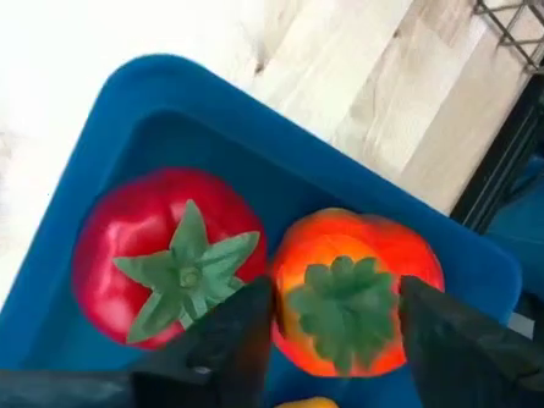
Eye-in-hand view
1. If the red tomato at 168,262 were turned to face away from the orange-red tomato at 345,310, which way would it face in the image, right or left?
left
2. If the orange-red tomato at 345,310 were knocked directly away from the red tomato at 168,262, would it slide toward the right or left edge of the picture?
right
